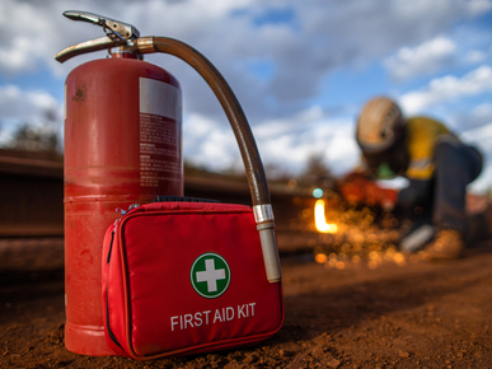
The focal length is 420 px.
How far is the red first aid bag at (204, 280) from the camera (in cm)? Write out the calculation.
Endpoints: (102, 284), (282, 284)
True size ≈ 22.5 cm
Size in the image = 282 - 102 = 180 px
Distance = focal length · true size / size in the image = 420 · 22.5 / 180 = 52.5 cm
